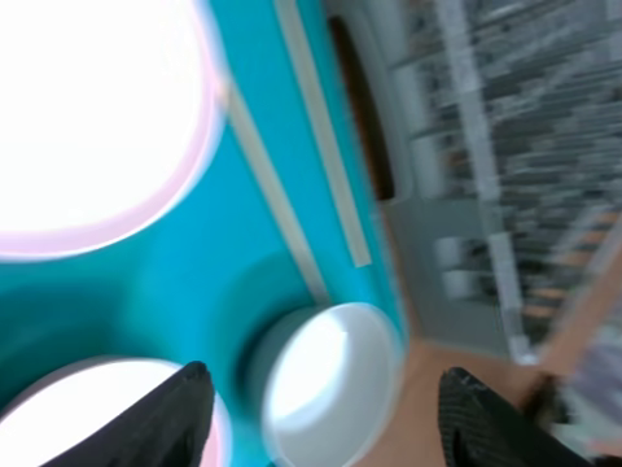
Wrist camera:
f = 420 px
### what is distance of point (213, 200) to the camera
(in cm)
approximately 27.4 cm

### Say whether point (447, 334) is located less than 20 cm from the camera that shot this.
no

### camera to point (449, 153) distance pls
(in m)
approximately 0.310 m

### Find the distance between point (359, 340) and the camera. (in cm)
approximately 33.5 cm

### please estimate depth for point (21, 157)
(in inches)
approximately 8.3 in

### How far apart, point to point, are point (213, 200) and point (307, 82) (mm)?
approximately 114 mm

